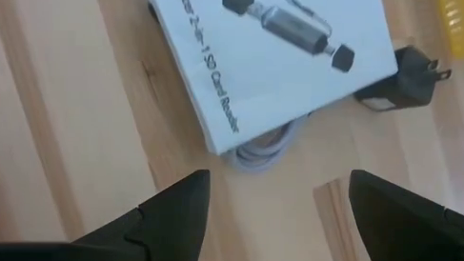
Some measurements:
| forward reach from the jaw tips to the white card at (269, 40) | 6 cm. |
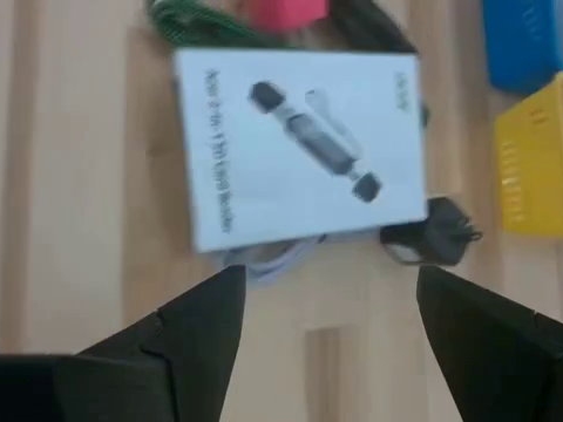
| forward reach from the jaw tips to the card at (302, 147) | 8 cm. |
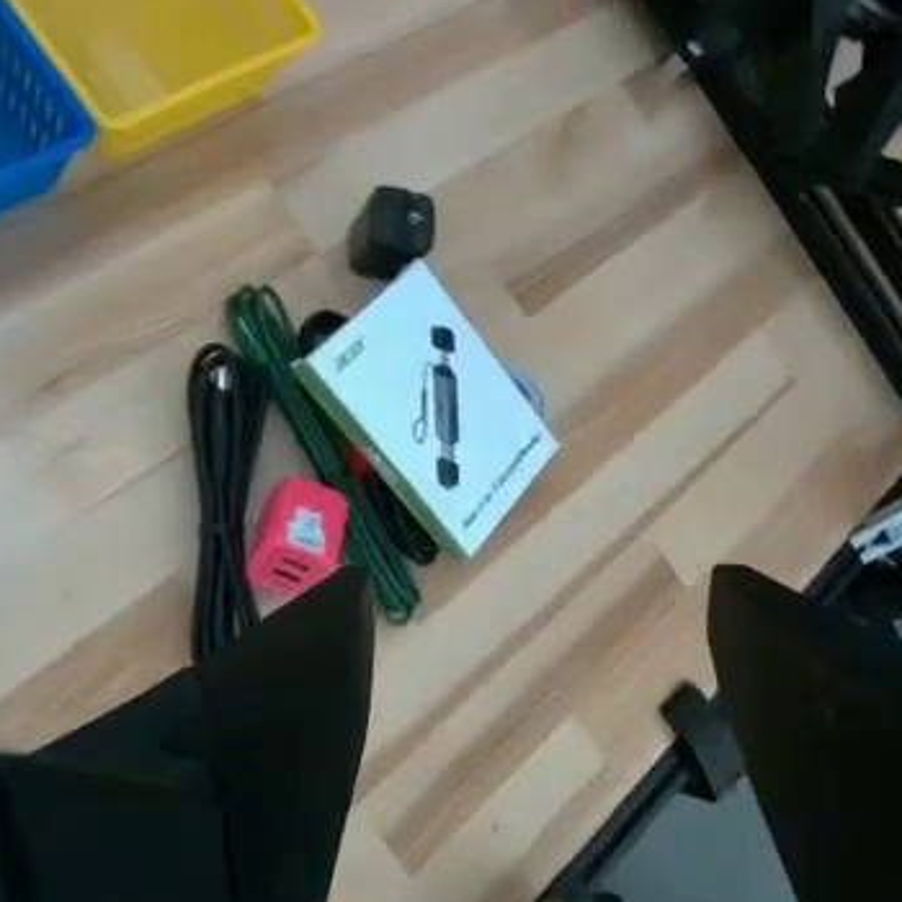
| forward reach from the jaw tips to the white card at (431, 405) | 28 cm. |
